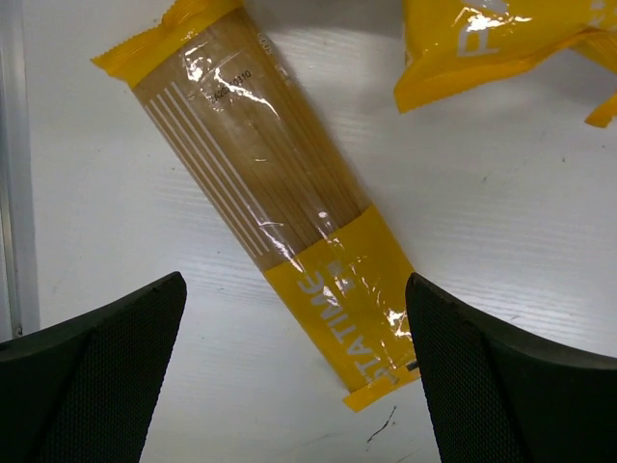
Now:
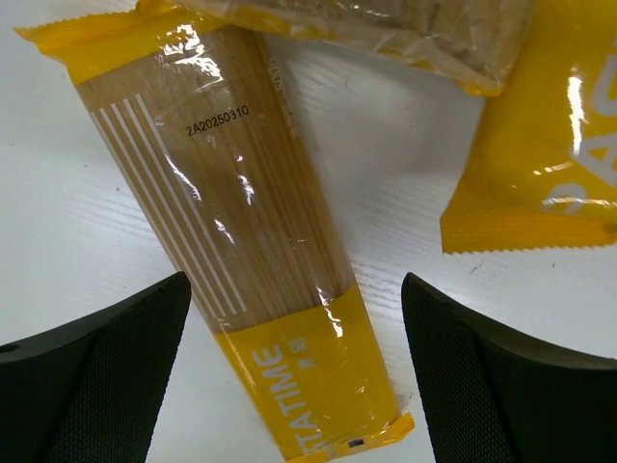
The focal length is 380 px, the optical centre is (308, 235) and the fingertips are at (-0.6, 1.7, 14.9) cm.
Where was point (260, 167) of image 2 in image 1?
[268, 115]
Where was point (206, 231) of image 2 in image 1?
[240, 178]
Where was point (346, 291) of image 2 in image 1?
[364, 211]
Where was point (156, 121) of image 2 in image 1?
[188, 98]
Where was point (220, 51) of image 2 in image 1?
[221, 36]
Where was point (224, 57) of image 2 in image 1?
[225, 39]
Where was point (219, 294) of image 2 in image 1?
[261, 233]
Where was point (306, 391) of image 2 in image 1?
[352, 314]
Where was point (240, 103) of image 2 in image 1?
[243, 70]
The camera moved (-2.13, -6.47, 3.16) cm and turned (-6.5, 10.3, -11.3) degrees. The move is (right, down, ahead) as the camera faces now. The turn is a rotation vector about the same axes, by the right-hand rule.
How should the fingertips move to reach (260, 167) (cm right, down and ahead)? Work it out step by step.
Same point in image 1: (268, 115)
Lens distortion: small
Corrected for the turn = (268, 115) rotated by (6.5, -10.3, 11.3) degrees = (225, 48)
Parallax in y = 48 − 167 = -119 px
Pixels from centre = 48 − 235 = -187 px
Depth = (focal length × move down − pixels from centre × move ahead) ÷ parallax = (380 × (-6.47) − (-187) × 3.16) ÷ (-119) = (-2458.6 − (-590.92)) ÷ (-119) = -1867.68 ÷ (-119) = 15.7 cm
Right of the camera = (x − centre x) × depth ÷ focal length = (260 − 308) × 15.7 ÷ 380 = -2.0 cm
Down from the camera = (y − centre y) × depth ÷ focal length = (167 − 235) × 15.7 ÷ 380 = -2.8 cm
Offset = (right, down, depth) − fingertips = (-2.0, -2.8, 15.7) − (-0.6, 1.7, 14.9) = (-1.4, -4.5, 0.8) cm
If I closed now, would that point be between the fingertips? no
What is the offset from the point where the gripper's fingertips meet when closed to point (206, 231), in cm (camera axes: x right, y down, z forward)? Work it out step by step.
Same point in image 1: (240, 178)
Lens distortion: small
Corrected for the turn = (240, 178) rotated by (6.5, -10.3, 11.3) degrees = (182, 109)
Parallax in y = 109 − 231 = -122 px
Pixels from centre = 109 − 235 = -126 px
Depth = (focal length × move down − pixels from centre × move ahead) ÷ parallax = (380 × (-6.47) − (-126) × 3.16) ÷ (-122) = (-2458.6 − (-398.16)) ÷ (-122) = -2060.44 ÷ (-122) = 16.9 cm
Right of the camera = (x − centre x) × depth ÷ focal length = (206 − 308) × 16.9 ÷ 380 = -4.5 cm
Down from the camera = (y − centre y) × depth ÷ focal length = (231 − 235) × 16.9 ÷ 380 = -0.2 cm
Offset = (right, down, depth) − fingertips = (-4.5, -0.2, 16.9) − (-0.6, 1.7, 14.9) = (-3.9, -1.9, 2.0) cm
If I closed now, would that point be between the fingertips? no
